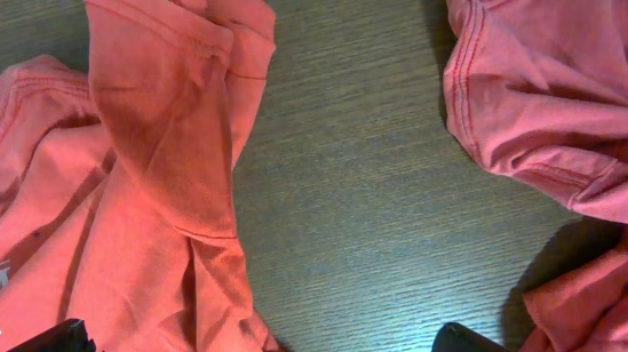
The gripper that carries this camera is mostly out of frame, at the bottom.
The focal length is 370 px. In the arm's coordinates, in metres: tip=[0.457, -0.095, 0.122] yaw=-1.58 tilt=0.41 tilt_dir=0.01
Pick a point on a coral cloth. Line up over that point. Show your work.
Coral cloth: pixel (66, 206)
Going straight down, the gripper lands at: (263, 258)
Offset right in the picture ~ -0.115 m
Offset up in the picture ~ 0.031 m
Picture right, in the arm's axes = (cos(yaw), sin(yaw)) = (cos(-1.58), sin(-1.58)) = (-0.009, -1.000)
Picture up, in the arm's axes = (-sin(yaw), cos(yaw)) = (1.000, -0.009)
Move = offset right * picture right + offset up * picture up = -0.115 * (-0.009, -1.000) + 0.031 * (1.000, -0.009) = (0.032, 0.115) m
New position = tip + move = (0.457, -0.095) + (0.032, 0.115) = (0.489, 0.020) m
Distance to move = sqrt(0.032**2 + 0.115**2) = 0.119 m
Already lined up (within 0.02 m)? 0.119 >= 0.02, so no
